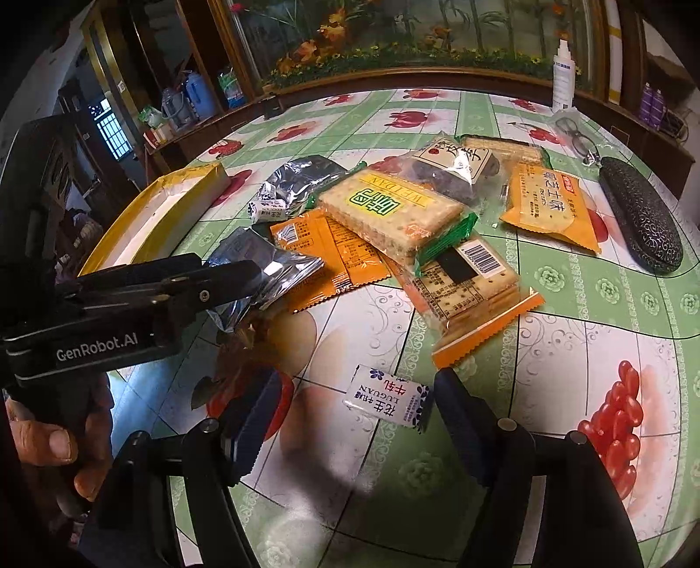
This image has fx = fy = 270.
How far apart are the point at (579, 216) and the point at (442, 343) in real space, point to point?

14.6cm

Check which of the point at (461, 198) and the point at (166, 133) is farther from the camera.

the point at (166, 133)

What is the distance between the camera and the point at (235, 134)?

50.3cm

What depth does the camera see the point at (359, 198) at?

15.4cm

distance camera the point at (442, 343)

12.4cm

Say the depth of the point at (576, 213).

14.1cm

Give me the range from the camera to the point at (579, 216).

13.8cm

